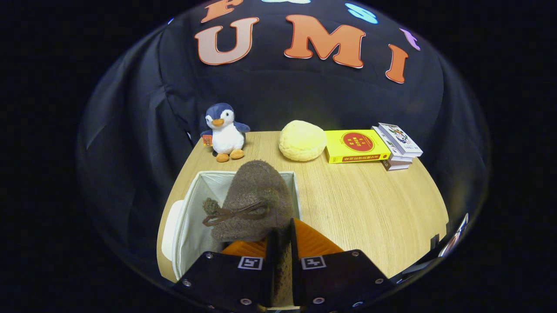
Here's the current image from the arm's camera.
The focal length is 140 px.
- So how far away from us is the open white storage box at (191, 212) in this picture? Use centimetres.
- Approximately 19.4 cm
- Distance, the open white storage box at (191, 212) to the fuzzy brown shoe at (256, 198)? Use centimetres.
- Approximately 15.9 cm
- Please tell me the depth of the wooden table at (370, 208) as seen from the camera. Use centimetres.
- Approximately 34.7 cm
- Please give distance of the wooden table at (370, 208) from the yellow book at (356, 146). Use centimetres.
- Approximately 26.8 cm
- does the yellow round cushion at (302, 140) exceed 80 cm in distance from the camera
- No
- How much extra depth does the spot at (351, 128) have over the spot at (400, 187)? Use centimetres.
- Approximately 29.8 cm
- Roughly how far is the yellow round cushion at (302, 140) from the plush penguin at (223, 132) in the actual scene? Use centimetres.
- Approximately 25.8 cm
